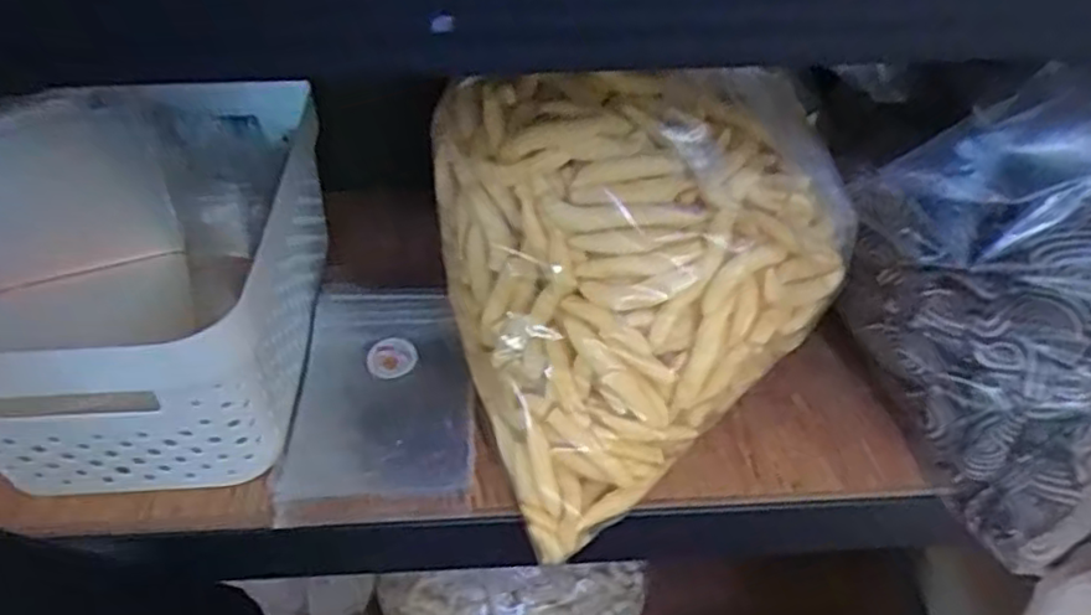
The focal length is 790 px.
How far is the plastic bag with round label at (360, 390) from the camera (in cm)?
46.4
